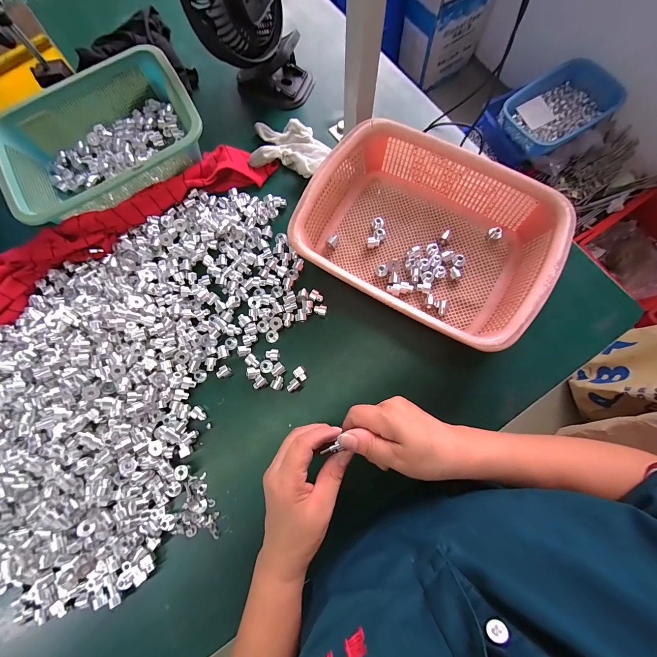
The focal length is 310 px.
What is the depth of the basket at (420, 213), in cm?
38.9
